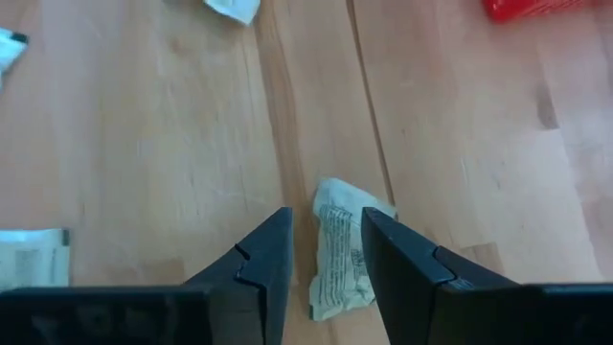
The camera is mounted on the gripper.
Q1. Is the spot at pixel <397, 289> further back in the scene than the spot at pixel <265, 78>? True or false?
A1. False.

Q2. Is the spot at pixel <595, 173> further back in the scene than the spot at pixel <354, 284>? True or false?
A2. True.

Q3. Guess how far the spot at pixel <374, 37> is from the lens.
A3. ~0.141 m.

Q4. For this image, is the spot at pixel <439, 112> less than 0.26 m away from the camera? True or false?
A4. True.

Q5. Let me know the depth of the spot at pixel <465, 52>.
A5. ~0.144 m.

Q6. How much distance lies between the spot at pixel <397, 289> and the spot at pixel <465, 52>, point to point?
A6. ~0.120 m.

